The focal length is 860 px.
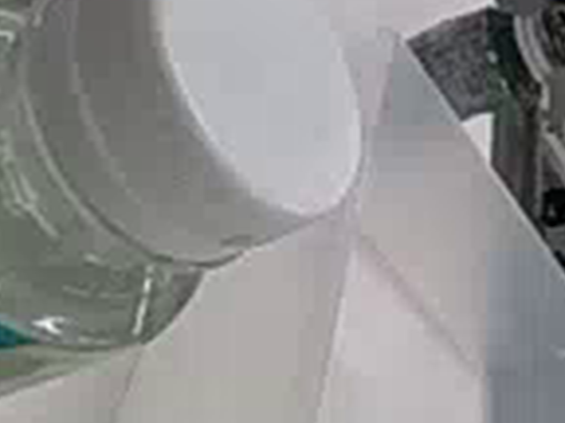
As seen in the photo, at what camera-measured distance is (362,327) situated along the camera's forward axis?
1.458 ft

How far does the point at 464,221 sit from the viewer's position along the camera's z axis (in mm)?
449

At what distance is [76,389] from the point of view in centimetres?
30.0

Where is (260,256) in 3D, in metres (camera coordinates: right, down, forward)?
(-0.006, 0.016, 0.313)

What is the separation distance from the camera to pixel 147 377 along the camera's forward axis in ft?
1.026

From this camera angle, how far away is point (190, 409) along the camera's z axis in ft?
0.919

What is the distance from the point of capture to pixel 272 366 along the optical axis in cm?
26.5

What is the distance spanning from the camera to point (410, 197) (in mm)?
443

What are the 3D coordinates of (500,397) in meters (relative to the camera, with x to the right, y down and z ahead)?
(0.137, 0.117, 0.526)

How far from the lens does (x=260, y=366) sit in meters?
0.268

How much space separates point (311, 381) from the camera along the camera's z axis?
24.6cm

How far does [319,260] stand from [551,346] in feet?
0.929

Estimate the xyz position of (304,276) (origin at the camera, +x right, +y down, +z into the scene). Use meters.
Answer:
(0.008, 0.021, 0.285)
